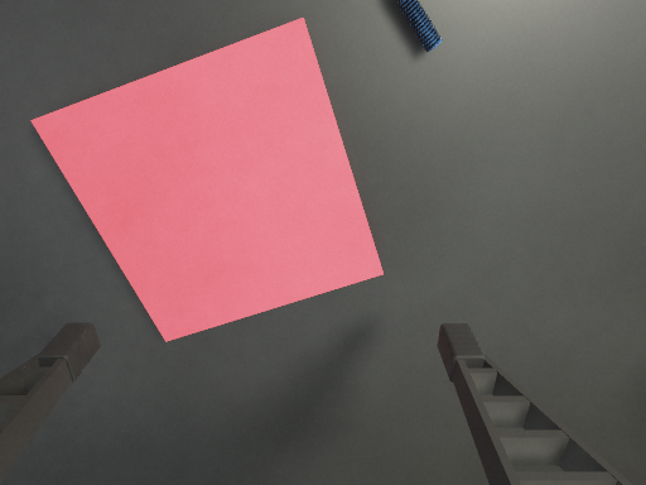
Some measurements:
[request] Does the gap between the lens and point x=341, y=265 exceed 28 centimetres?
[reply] no
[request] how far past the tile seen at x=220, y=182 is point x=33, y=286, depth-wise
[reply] 2.2 centimetres
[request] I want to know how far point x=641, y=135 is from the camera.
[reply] 15.0 centimetres
